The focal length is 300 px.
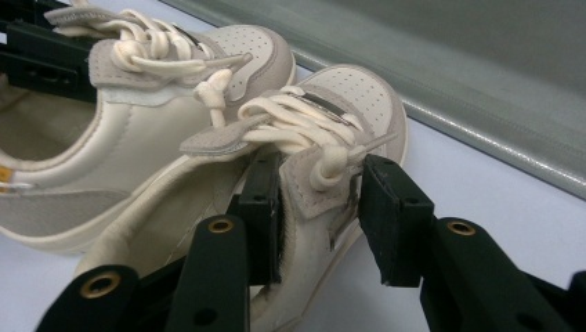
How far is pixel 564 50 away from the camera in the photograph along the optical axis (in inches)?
8.26

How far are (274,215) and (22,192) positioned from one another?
8.1 centimetres

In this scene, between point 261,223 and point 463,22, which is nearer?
point 261,223

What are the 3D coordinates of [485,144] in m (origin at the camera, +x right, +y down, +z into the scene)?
(0.106, -0.012, 0.164)

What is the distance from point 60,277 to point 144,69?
0.104 metres

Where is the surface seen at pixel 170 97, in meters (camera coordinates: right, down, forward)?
(-0.038, -0.021, 0.094)

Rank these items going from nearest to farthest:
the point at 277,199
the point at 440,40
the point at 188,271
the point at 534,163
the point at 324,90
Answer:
the point at 188,271 → the point at 277,199 → the point at 324,90 → the point at 534,163 → the point at 440,40

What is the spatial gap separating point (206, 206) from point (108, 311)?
51 millimetres

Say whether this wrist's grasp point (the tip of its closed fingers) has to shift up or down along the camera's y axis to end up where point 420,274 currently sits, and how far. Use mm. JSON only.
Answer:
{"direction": "down", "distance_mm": 20}

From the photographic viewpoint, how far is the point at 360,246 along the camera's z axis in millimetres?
135

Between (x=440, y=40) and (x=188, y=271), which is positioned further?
(x=440, y=40)

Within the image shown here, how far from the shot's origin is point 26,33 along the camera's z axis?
93mm

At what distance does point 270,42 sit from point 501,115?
141mm

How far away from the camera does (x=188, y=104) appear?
9.7 centimetres

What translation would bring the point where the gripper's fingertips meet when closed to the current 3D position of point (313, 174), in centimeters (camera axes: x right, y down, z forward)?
(-0.3, -0.4, -3.0)

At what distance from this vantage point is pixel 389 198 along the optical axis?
0.075 metres

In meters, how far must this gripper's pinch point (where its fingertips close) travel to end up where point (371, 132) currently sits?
0.029

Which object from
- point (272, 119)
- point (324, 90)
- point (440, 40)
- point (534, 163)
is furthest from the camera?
point (440, 40)

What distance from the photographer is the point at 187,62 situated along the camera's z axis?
95mm

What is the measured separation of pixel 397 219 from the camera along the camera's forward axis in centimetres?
7.0

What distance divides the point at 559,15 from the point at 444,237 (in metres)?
0.275

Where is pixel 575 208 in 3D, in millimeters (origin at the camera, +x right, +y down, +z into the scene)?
(140, 21, 147)

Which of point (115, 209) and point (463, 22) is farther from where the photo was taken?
point (463, 22)

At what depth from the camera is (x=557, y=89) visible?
18.9 centimetres

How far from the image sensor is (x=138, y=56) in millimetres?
93

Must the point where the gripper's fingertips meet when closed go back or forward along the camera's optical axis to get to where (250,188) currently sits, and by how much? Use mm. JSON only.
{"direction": "back", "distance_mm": 37}
